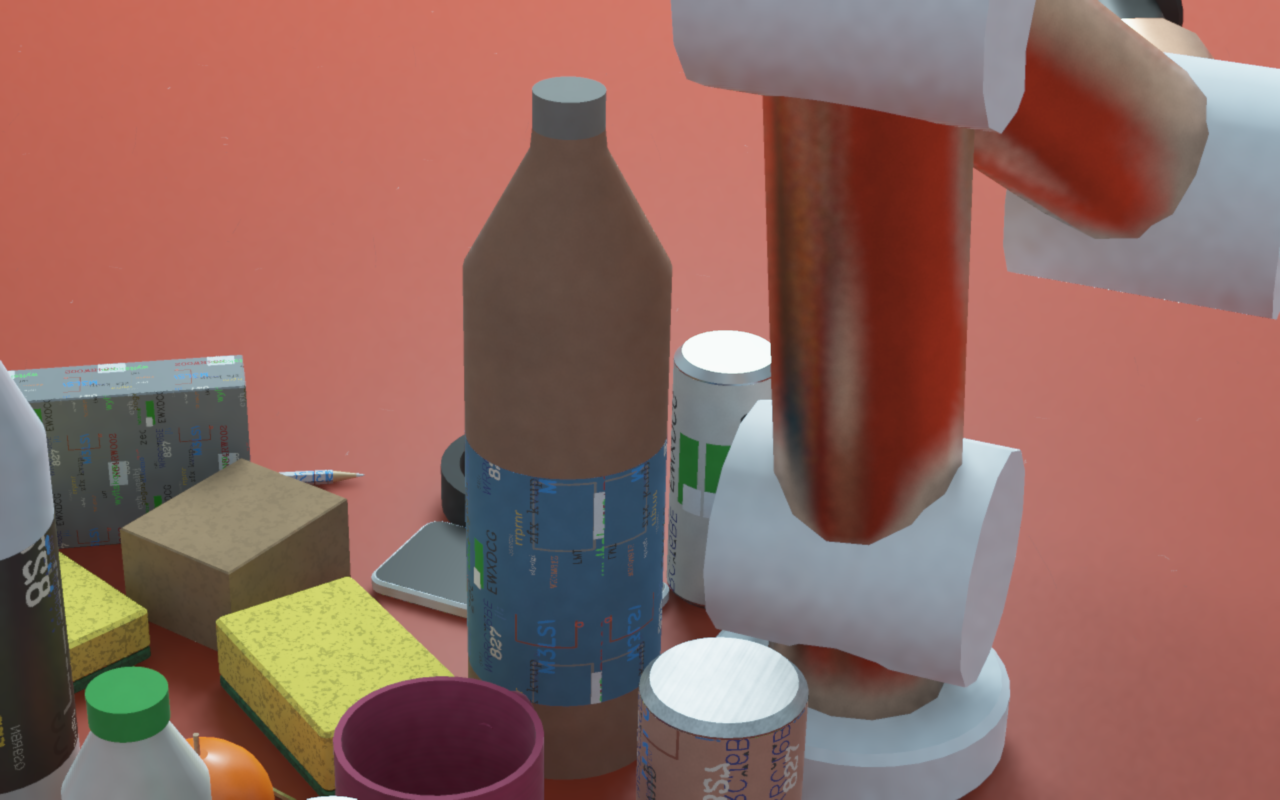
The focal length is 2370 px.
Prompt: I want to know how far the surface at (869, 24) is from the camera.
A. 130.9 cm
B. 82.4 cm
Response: B

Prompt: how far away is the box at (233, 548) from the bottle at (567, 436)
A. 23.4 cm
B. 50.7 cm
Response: A

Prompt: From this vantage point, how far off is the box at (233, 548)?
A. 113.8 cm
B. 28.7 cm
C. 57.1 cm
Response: A

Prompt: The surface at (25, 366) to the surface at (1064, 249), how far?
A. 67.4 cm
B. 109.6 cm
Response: A

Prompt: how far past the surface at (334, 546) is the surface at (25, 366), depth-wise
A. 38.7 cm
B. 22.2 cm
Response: B

